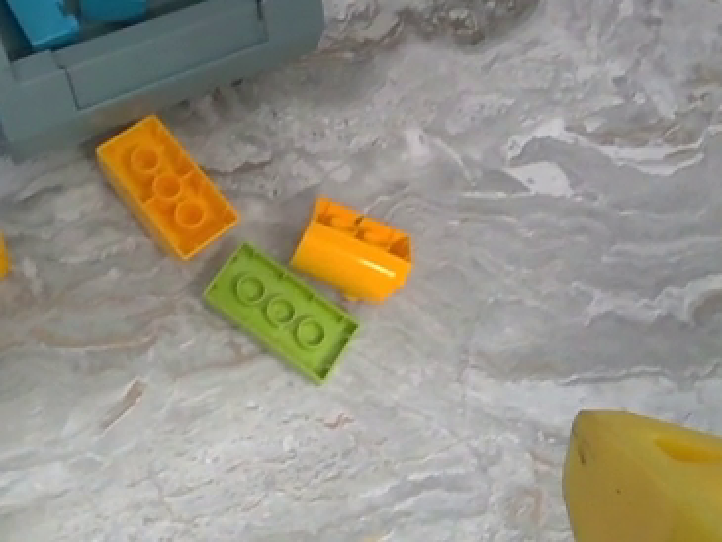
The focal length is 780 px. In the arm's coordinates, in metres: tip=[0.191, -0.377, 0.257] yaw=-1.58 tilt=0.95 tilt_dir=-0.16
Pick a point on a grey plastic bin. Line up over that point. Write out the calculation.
Grey plastic bin: at (184, 28)
Going straight down, the gripper lands at: (147, 539)
Offset right in the image ≈ -0.003 m
Offset up in the image ≈ 0.195 m
Image right, in the arm's axes = (cos(yaw), sin(yaw)) = (cos(-1.58), sin(-1.58)) = (-0.009, -1.000)
Image up, in the arm's axes = (-sin(yaw), cos(yaw)) = (1.000, -0.009)
Move = offset right · image right + offset up · image up = -0.003 · (-0.009, -1.000) + 0.195 · (1.000, -0.009) = (0.195, 0.001) m
Goal = tip + move = (0.191, -0.377) + (0.195, 0.001) = (0.386, -0.376) m
Length of the move = √(0.195² + 0.001²) = 0.195 m
Lined up to begin with (within 0.02 m)? 0.195 ≥ 0.02, so no
